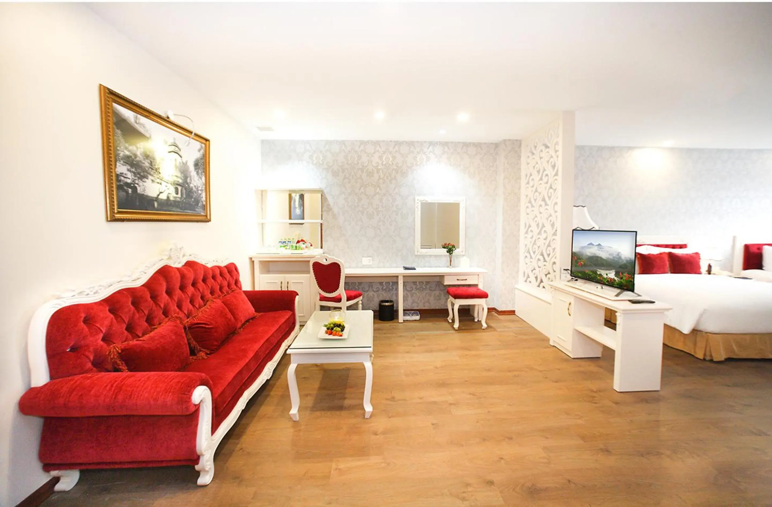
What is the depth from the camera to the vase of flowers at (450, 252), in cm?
497.7
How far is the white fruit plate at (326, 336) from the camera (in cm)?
255.3
